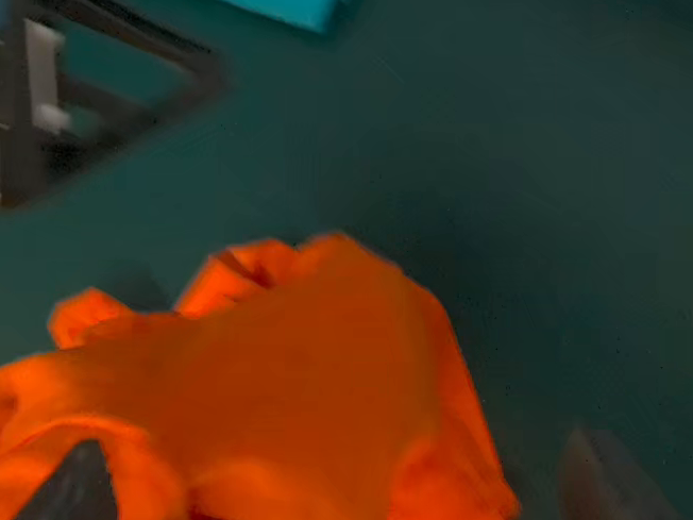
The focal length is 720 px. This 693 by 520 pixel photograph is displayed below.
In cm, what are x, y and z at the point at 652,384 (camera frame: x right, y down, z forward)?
(16.1, 5.6, 40.8)

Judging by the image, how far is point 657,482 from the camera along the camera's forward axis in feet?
1.295

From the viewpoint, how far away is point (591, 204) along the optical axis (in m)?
0.445

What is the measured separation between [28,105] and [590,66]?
39.0 centimetres

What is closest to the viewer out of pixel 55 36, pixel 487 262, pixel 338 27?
pixel 55 36

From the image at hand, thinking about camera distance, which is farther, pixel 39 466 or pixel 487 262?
pixel 487 262

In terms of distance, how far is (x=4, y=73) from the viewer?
0.616 ft

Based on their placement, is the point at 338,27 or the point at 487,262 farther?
the point at 338,27

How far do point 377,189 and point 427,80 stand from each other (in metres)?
0.085

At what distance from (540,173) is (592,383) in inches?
4.71

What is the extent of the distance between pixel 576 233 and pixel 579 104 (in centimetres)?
8.5

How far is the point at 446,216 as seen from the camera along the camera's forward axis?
0.463 m

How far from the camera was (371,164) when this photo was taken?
19.17 inches

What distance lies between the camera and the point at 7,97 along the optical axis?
0.615 ft

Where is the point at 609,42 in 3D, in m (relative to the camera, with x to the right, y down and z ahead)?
(0.179, -0.140, 0.476)

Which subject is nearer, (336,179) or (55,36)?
(55,36)

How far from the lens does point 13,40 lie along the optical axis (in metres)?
0.186

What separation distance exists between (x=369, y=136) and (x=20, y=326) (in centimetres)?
27.0

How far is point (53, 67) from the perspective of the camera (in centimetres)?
19.3

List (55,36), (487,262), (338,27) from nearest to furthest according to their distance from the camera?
(55,36), (487,262), (338,27)

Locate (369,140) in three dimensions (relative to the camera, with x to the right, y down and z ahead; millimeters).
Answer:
(16, -80, 493)

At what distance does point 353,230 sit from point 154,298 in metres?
0.140

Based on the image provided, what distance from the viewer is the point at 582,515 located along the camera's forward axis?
0.100m
